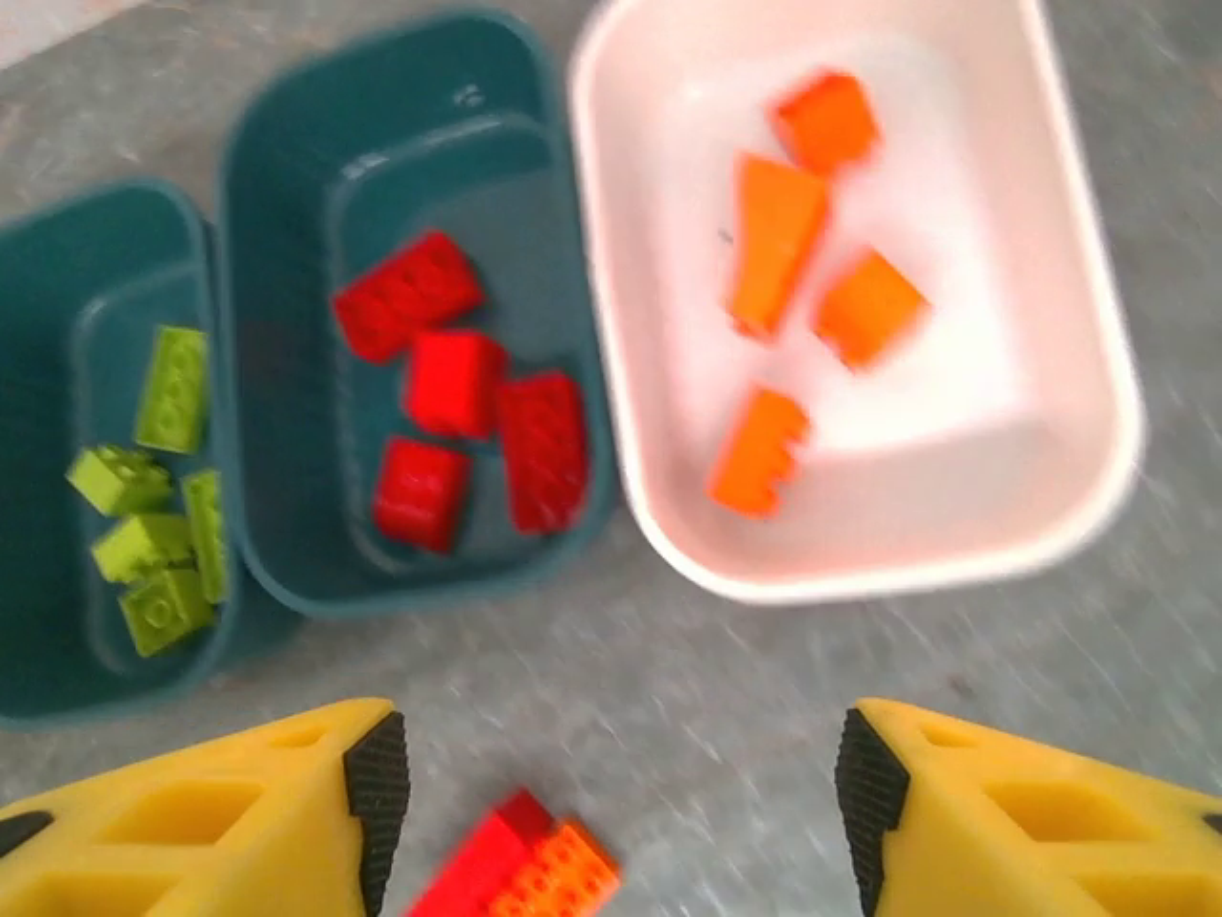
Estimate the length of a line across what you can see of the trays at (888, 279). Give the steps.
Actual size ≈ 16.5 cm
Opposite edges: (600, 317), (1106, 252)
Size in the image = √((1106 - 600)² + (317 - 252)²) = 510 px
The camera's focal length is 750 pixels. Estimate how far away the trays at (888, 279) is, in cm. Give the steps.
Distance = focal length · actual size / size in the image = 750 · 16.5 / 510 = 24.3 cm
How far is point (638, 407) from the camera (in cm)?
27.5
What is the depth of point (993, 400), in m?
0.291
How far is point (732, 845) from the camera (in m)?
0.301
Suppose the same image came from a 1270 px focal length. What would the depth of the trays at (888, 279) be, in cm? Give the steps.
Distance = focal length · actual size / size in the image = 1270 · 16.5 / 510 = 41.1 cm
